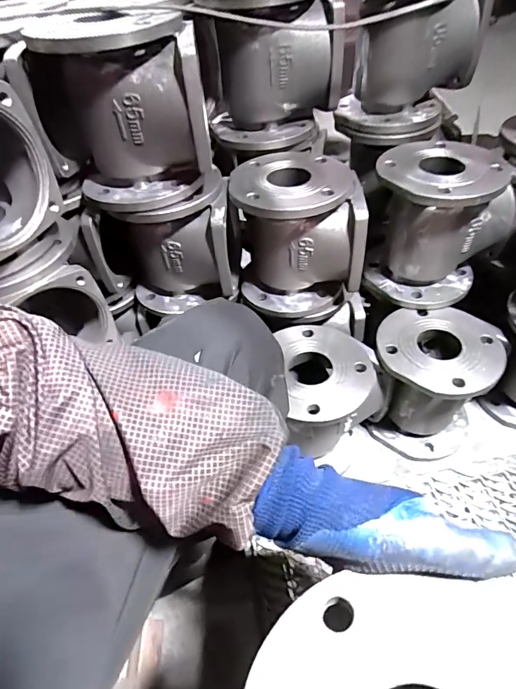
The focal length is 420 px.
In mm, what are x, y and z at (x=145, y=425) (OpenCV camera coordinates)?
(-68, 49, 253)

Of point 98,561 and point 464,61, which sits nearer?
point 98,561

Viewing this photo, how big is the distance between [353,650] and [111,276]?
61.0cm

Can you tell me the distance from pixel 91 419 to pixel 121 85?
0.403 m

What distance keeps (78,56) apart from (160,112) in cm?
9.6

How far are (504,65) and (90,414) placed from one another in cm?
161.2

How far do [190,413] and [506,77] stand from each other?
157.2 cm

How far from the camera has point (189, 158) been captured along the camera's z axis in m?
0.559

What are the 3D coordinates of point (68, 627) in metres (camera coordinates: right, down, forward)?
(-0.124, 0.186, 0.275)

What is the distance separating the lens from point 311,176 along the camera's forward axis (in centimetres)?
59.7

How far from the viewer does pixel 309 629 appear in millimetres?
237

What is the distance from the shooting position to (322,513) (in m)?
0.241

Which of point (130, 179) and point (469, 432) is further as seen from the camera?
point (469, 432)

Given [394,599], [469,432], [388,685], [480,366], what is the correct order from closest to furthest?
[388,685] → [394,599] → [480,366] → [469,432]

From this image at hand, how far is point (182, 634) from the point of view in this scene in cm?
57.6

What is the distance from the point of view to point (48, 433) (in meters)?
0.238

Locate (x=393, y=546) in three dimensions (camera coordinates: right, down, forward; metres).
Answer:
(0.074, 0.111, 0.230)

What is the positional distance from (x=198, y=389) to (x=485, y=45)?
1495 millimetres

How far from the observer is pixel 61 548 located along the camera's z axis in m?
0.280

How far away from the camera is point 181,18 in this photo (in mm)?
476

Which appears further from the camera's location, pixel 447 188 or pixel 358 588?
pixel 447 188

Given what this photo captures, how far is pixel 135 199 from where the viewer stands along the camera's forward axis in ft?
1.850

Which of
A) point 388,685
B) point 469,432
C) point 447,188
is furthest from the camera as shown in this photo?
point 469,432
